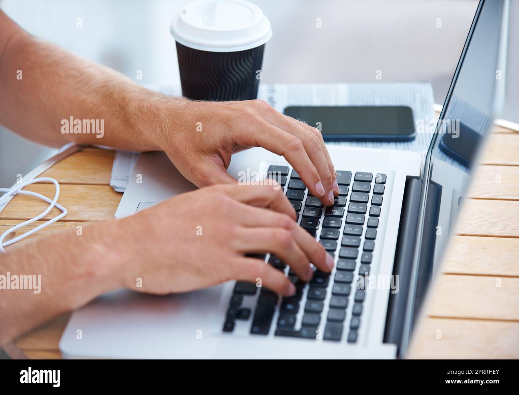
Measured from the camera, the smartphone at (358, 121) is 0.828 meters away.
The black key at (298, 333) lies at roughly 0.559 meters from the camera.
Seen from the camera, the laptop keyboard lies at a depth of 0.592 meters.
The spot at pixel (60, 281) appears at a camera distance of 0.574 meters.
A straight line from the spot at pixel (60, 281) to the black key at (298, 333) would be 0.179 meters long.
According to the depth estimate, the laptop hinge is 0.615 meters from the camera.
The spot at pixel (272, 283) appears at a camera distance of 0.572 meters.
